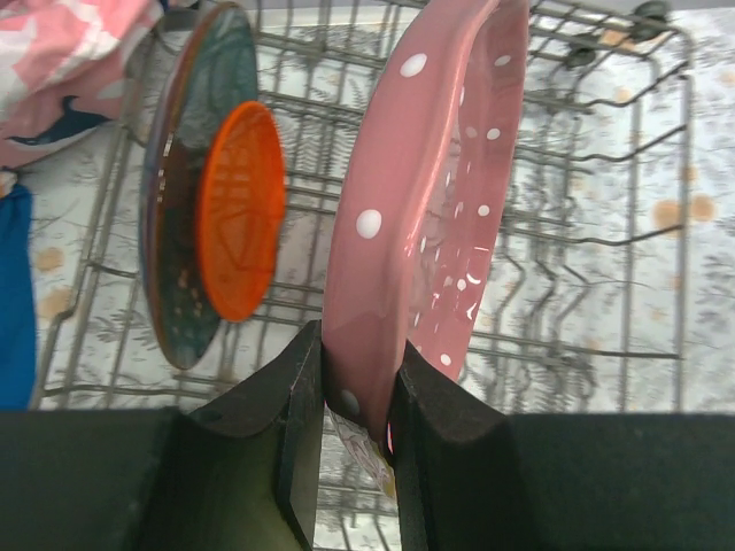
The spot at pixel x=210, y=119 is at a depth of 234 millimeters.
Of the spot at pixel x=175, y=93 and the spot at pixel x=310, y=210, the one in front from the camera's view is the spot at pixel x=175, y=93.
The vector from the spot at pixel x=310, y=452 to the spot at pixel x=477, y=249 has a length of 185 millimeters.
